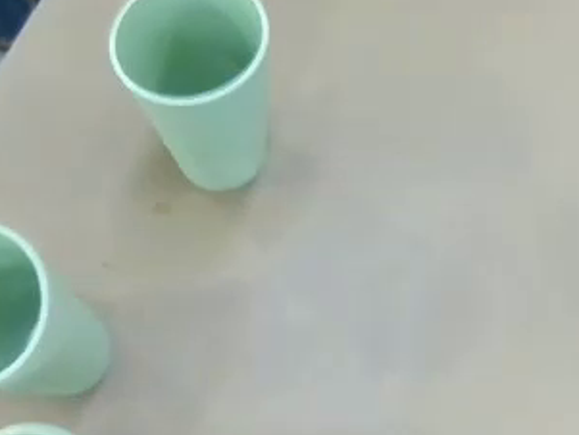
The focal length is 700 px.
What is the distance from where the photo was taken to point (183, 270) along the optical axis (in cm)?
49.7

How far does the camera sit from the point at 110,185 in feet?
1.704

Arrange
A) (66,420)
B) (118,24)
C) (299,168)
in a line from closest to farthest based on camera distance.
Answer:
(118,24)
(66,420)
(299,168)

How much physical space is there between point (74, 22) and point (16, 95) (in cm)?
8.2

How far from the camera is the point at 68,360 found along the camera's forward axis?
388 mm

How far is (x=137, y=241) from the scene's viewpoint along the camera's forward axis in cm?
50.5

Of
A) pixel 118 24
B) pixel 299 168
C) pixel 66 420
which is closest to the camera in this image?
pixel 118 24

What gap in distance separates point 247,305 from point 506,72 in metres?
0.282

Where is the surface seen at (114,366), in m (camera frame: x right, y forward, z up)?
(-0.123, 0.475, -0.105)

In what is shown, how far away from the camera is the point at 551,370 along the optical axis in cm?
47.1

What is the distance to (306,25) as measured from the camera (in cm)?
56.2

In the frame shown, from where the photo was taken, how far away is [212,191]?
517mm

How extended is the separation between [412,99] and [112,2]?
26.7 centimetres

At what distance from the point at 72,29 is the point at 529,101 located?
15.18 inches

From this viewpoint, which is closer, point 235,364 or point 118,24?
point 118,24

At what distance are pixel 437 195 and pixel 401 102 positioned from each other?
0.080 meters

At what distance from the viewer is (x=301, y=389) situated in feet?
1.540

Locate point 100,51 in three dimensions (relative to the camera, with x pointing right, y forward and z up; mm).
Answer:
(-155, 558, 141)

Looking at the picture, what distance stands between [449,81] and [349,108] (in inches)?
3.37

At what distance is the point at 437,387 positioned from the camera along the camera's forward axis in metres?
0.468

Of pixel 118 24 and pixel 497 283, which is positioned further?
pixel 497 283

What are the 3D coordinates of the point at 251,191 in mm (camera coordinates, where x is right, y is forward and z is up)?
(-28, 517, 19)

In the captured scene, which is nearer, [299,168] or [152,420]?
[152,420]
